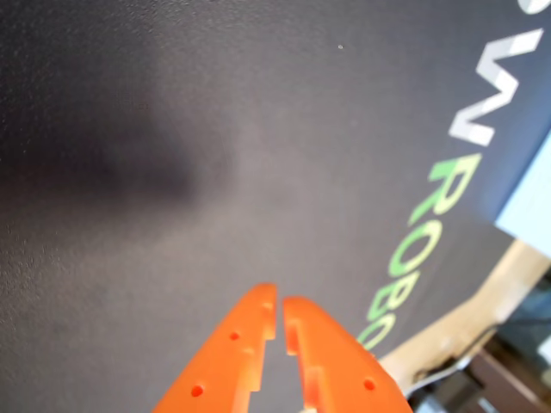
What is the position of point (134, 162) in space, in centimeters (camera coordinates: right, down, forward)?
(-6.8, -2.2, 10.6)

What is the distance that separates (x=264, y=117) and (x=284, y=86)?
0.021 m

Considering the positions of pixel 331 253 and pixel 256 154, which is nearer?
pixel 256 154

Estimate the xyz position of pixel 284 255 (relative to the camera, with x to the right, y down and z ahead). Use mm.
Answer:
(14, 44, 189)

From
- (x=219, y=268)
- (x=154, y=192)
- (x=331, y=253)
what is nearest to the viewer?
(x=154, y=192)

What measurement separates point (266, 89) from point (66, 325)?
185mm

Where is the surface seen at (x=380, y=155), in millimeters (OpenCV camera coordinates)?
(99, -46, 190)

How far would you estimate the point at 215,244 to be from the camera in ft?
0.493

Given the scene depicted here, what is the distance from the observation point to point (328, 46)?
12.7 centimetres

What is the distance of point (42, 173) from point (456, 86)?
31.3 cm

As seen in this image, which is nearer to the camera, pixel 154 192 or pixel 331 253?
pixel 154 192

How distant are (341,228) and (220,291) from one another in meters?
0.126

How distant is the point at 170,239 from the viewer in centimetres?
13.3

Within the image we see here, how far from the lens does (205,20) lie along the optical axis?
9.6 cm

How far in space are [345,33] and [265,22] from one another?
0.055 m

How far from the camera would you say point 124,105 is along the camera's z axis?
0.312ft

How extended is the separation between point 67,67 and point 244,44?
7.7 centimetres

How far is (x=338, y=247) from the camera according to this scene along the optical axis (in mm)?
222

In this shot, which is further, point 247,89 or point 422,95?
point 422,95

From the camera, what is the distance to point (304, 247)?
0.197 meters

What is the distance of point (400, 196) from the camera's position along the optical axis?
235 mm

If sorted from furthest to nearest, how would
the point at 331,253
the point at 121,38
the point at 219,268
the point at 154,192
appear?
the point at 331,253, the point at 219,268, the point at 154,192, the point at 121,38

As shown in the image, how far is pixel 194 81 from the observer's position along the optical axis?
10.3cm
